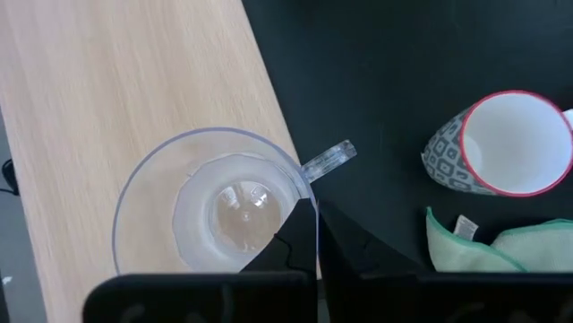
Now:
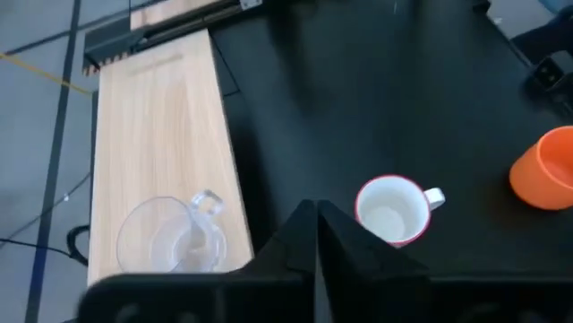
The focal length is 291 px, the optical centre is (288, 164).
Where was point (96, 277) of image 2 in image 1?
[58, 281]
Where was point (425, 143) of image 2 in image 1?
[510, 37]
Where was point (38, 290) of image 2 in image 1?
out of view
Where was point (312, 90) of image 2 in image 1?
out of view
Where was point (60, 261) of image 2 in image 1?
[5, 195]
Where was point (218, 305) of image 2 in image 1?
on the gripper
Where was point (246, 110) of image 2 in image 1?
out of view
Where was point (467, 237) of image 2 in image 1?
hidden
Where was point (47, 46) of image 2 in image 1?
out of view
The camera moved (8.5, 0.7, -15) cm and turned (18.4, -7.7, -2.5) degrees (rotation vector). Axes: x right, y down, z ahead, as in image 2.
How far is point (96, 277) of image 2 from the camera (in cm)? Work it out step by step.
In image 1: (58, 281)
Lens distortion: small
With the camera's turn undone = (58, 281) rotated by (-18.4, 7.7, 2.5) degrees = (73, 379)
Disparity in y = 379 - 277 = 102 px
Pixels from centre = 379 - 164 = 215 px
Depth = (focal length * move down - pixels from centre * move ahead) / disparity = (291 * 0.7 - 215 * (-15)) / 102 = (203.7 - (-3225)) / 102 = 3428.7 / 102 = 33.6 cm
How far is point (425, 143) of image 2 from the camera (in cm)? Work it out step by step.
In image 1: (510, 37)
Lens distortion: small
With the camera's turn undone = (510, 37) rotated by (-18.4, 7.7, 2.5) degrees = (560, 140)
Disparity in x = 560 - 425 = 135 px
Pixels from centre = 560 - 288 = 272 px
Depth = (focal length * move right - pixels from centre * move ahead) / disparity = (291 * 8.5 - 272 * (-15)) / 135 = (2473.5 - (-4080)) / 135 = 6553.5 / 135 = 48.5 cm
